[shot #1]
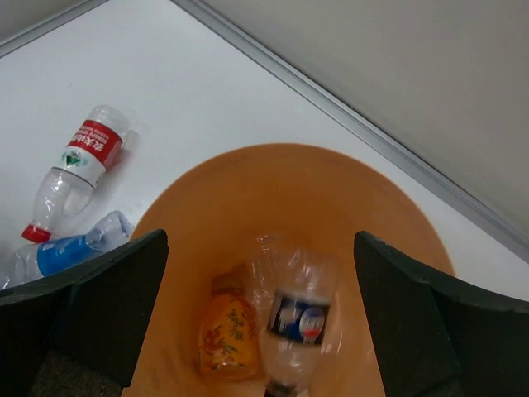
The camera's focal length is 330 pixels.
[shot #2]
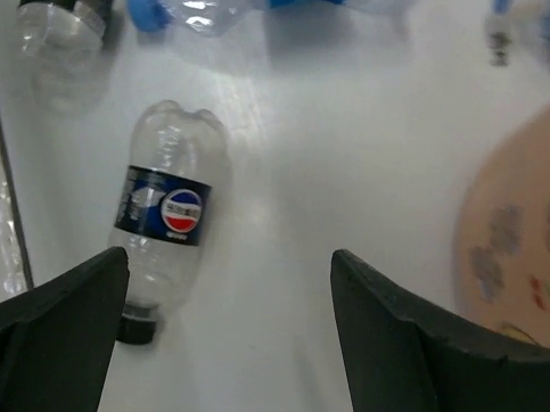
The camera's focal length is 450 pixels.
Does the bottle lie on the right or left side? left
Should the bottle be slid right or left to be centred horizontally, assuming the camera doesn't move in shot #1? right
